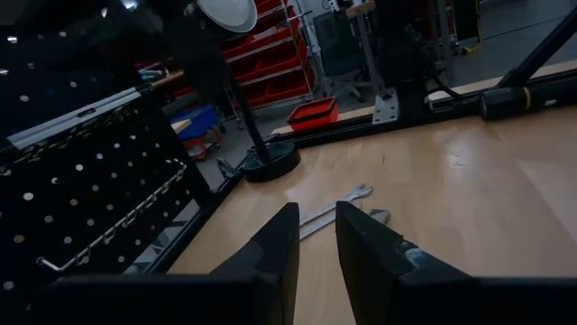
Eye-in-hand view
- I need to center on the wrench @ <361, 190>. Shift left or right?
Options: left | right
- right
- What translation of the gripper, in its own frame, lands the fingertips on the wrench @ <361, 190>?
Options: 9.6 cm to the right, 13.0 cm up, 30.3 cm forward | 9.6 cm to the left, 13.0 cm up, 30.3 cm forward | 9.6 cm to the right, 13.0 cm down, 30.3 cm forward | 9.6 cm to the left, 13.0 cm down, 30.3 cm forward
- 9.6 cm to the right, 13.0 cm down, 30.3 cm forward
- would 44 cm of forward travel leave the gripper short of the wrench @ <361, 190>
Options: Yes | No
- No
